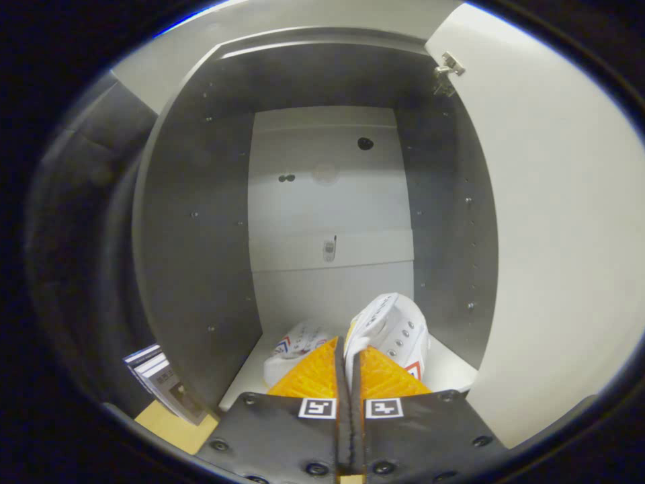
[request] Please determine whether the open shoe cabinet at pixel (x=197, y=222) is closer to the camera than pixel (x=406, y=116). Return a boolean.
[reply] true
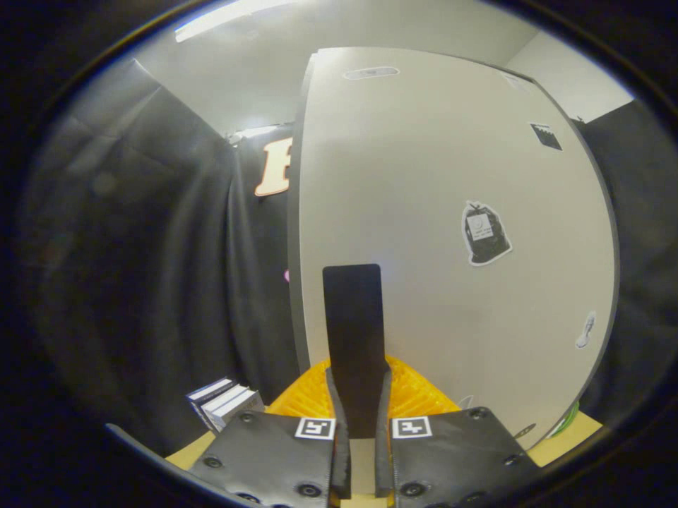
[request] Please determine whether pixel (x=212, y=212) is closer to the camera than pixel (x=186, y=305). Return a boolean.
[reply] false
